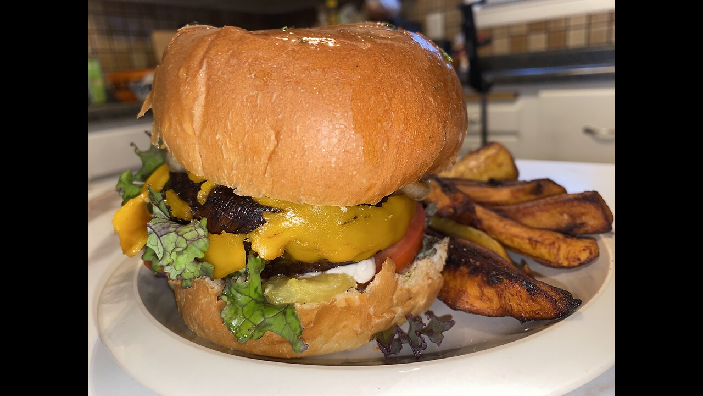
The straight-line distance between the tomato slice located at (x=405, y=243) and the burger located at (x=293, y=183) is 6 cm.
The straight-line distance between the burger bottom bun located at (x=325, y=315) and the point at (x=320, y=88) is 8 cm.
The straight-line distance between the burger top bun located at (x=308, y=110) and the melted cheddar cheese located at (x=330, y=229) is 4 cm.
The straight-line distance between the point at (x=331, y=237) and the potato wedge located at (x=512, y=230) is 9 cm.
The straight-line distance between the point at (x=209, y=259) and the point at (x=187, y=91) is 6 cm.
